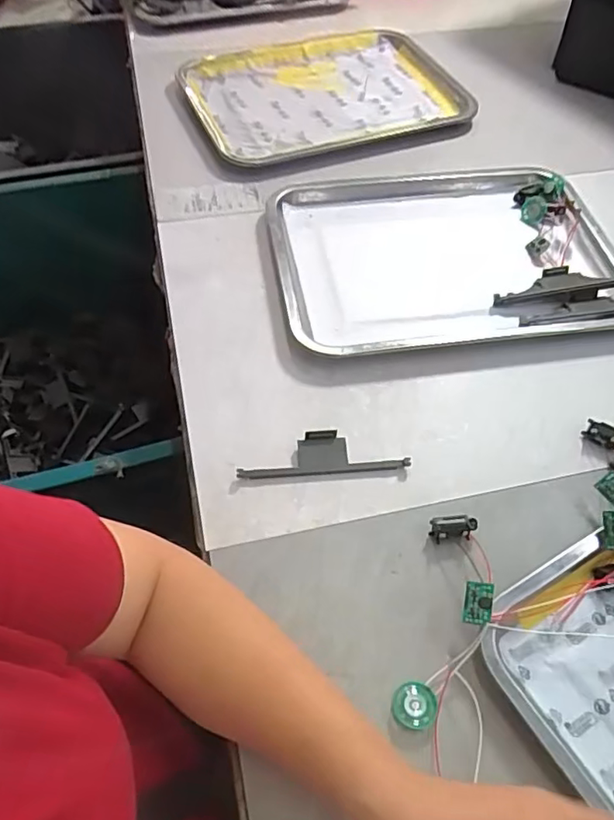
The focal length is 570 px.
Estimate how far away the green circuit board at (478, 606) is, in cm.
38.1
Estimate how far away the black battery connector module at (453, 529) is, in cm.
43.1
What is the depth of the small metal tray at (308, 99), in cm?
76.6
